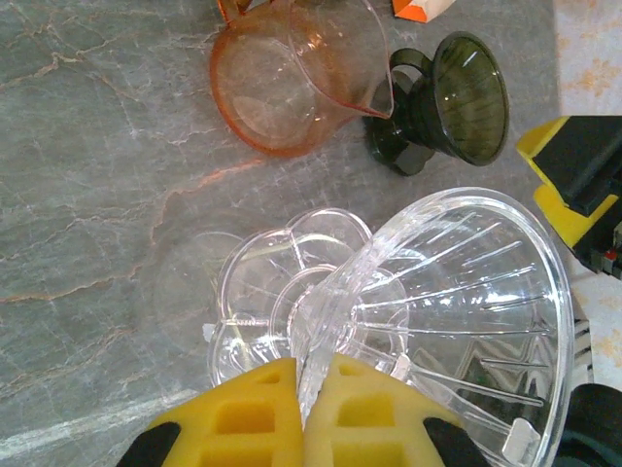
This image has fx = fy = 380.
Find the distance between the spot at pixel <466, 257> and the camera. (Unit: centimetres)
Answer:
14.2
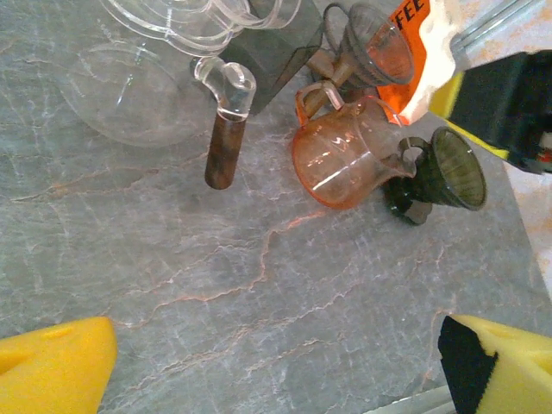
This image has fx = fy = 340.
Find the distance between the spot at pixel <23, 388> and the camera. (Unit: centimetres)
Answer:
6.3
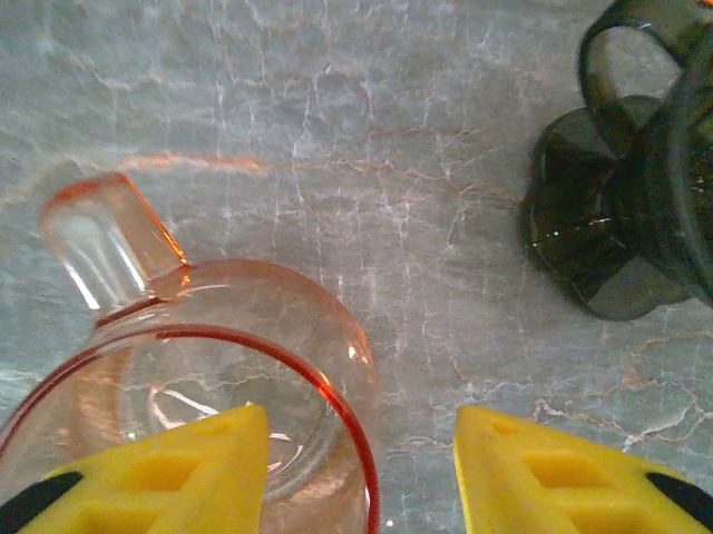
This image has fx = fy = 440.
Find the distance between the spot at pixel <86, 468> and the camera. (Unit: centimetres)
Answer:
6.5
